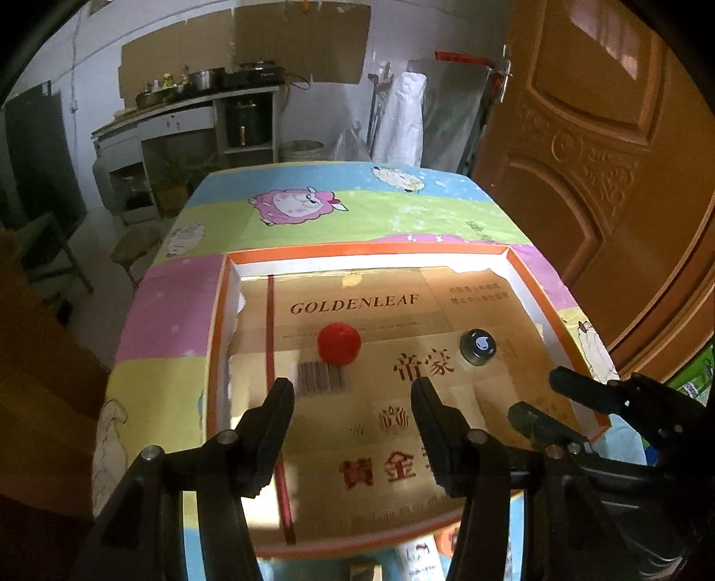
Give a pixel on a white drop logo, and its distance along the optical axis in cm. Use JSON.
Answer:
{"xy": [481, 344], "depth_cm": 20.2}

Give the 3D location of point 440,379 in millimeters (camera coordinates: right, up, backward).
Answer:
(64, -50, -193)

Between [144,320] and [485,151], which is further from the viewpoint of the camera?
[485,151]

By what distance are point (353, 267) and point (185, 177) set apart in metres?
1.70

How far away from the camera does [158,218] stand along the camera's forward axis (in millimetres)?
1389

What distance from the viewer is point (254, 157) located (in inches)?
53.17

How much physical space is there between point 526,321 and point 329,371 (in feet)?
0.66

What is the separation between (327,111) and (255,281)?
6.016ft

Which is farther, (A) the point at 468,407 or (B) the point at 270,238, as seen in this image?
(B) the point at 270,238

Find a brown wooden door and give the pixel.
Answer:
(595, 157)

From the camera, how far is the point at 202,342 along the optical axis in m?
0.20

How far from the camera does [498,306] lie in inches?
9.85

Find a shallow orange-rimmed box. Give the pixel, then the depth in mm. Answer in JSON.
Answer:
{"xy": [358, 256], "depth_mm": 251}

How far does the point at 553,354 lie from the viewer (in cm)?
21.7

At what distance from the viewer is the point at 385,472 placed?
0.497ft

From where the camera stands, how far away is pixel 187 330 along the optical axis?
0.662 feet

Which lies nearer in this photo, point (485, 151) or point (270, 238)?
point (270, 238)

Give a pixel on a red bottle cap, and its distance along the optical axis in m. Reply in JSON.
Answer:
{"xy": [338, 343], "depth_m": 0.186}

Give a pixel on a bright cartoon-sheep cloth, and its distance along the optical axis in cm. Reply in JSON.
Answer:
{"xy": [313, 206], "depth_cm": 34.4}

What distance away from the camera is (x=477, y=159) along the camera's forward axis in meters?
0.90

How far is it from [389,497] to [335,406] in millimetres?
71

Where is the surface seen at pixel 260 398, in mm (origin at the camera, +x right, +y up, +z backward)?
(-62, -57, -168)
